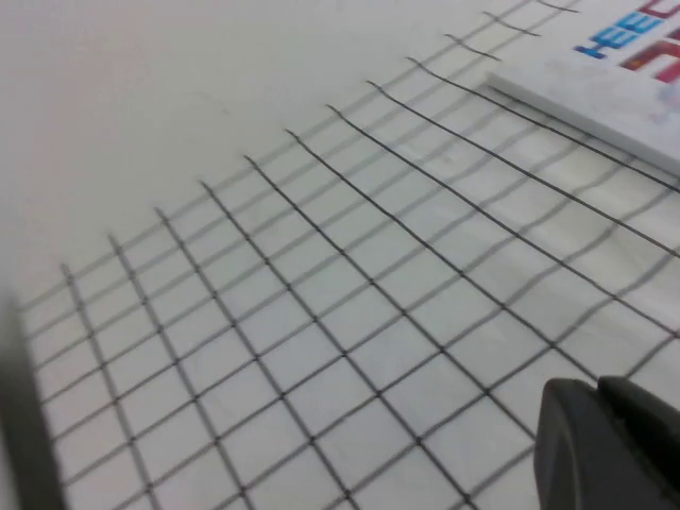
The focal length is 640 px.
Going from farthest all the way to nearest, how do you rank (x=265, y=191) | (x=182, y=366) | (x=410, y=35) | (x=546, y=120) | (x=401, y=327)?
1. (x=410, y=35)
2. (x=265, y=191)
3. (x=546, y=120)
4. (x=182, y=366)
5. (x=401, y=327)

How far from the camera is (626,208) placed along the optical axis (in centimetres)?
43.1

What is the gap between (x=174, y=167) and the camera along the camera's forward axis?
590 millimetres

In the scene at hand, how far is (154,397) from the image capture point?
1.439ft

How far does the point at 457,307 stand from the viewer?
0.41 m

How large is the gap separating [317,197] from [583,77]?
23.7 cm

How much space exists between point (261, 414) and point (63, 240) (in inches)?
11.21

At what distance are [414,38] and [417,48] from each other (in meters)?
0.01

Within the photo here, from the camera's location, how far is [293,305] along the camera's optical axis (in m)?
0.46

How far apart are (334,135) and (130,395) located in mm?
295

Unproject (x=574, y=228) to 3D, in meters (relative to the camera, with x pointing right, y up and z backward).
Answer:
(0.159, 0.023, -0.431)

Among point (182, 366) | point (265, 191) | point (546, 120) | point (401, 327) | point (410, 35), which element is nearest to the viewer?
point (401, 327)

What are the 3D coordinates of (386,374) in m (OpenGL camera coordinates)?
(0.031, -0.068, -0.391)

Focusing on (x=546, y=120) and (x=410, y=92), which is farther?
(x=410, y=92)

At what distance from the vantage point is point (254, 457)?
38.1 cm

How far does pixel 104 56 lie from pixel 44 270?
0.20 metres

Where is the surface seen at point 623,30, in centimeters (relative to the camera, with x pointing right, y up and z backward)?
(24.5, 19.9, -55.1)

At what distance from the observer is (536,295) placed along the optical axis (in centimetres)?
39.8

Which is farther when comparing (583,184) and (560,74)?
(560,74)

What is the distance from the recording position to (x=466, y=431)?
34.9cm

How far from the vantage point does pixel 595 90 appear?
509 millimetres

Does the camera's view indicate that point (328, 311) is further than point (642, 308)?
Yes

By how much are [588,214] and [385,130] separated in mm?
209
